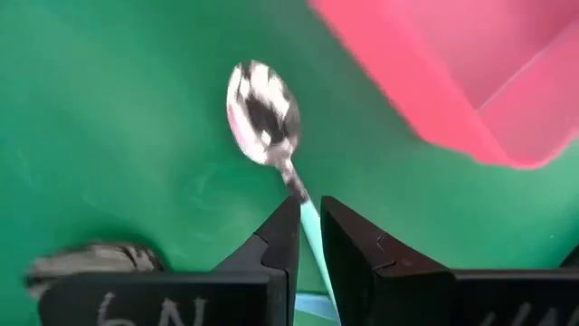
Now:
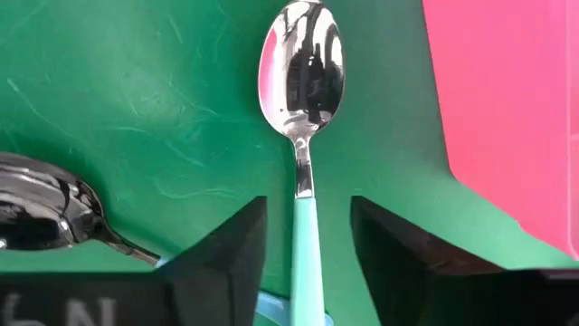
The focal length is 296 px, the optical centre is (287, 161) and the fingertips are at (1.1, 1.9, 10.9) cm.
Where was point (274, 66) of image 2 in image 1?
[237, 117]
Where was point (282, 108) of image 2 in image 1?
[257, 145]
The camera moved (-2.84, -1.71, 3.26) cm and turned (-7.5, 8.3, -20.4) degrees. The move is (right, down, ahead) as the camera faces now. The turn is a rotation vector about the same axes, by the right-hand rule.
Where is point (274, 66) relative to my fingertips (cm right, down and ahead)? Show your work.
Same point in image 1: (237, 117)
Lens distortion: small
Corrected for the turn = (237, 117) rotated by (7.5, -8.3, 20.4) degrees = (217, 51)
Shift in x = 217 - 274 = -57 px
Pixels from centre = 217 - 287 = -70 px
Depth = (focal length * move right - pixels from centre * move ahead) / shift = (296 * (-2.84) - (-70) * 3.26) / (-57) = (-840.64 - (-228.2)) / (-57) = -612.44 / (-57) = 10.7 cm
Right of the camera = (x - centre x) * depth / focal length = (274 - 287) * 10.7 / 296 = -0.5 cm
Down from the camera = (y - centre y) * depth / focal length = (66 - 161) * 10.7 / 296 = -3.4 cm
Offset = (right, down, depth) - fingertips = (-0.5, -3.4, 10.7) - (1.1, 1.9, 10.9) = (-1.6, -5.3, -0.2) cm
Between the fingers? no
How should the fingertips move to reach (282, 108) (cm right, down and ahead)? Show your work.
Same point in image 1: (257, 145)
Lens distortion: small
Corrected for the turn = (257, 145) rotated by (7.5, -8.3, 20.4) degrees = (228, 88)
Shift in x = 228 - 282 = -54 px
Pixels from centre = 228 - 287 = -59 px
Depth = (focal length * move right - pixels from centre * move ahead) / shift = (296 * (-2.84) - (-59) * 3.26) / (-54) = (-840.64 - (-192.34)) / (-54) = -648.3 / (-54) = 12.0 cm
Right of the camera = (x - centre x) * depth / focal length = (282 - 287) * 12.0 / 296 = -0.2 cm
Down from the camera = (y - centre y) * depth / focal length = (108 - 161) * 12.0 / 296 = -2.1 cm
Offset = (right, down, depth) - fingertips = (-0.2, -2.1, 12.0) - (1.1, 1.9, 10.9) = (-1.3, -4.0, 1.1) cm
Between the fingers? no
